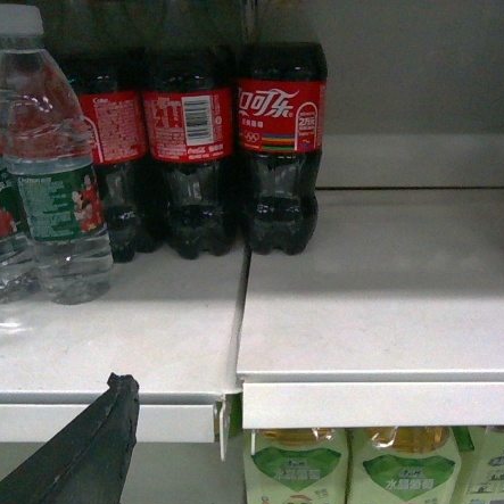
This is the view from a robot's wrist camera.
the bottle located at [46, 135] offset from gripper (L/R):
left 7.1 inches
end effector to the bottle located at [46, 135] axial:
9.8 inches
